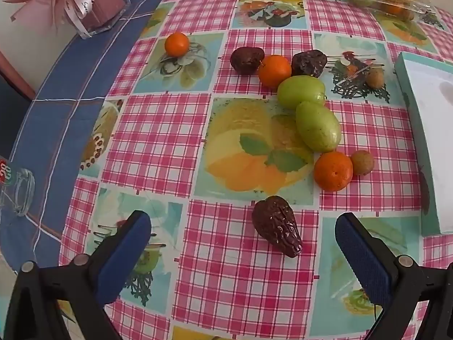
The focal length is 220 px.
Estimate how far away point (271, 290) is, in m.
0.163
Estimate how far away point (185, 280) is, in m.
0.174
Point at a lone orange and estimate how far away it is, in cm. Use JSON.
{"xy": [177, 43], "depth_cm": 27.6}
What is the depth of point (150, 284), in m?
0.174
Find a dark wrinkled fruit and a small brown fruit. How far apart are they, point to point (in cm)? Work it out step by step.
Dark wrinkled fruit: pixel (277, 225), depth ≈ 16.3 cm
Small brown fruit: pixel (362, 163), depth ≈ 18.2 cm
Offset across the image ≈ 9.5 cm
Depth offset = 18.2 - 16.3 = 1.9 cm
Distance = √(offset across the image² + depth offset²) = √(9.5² + 1.9²) = 9.7 cm
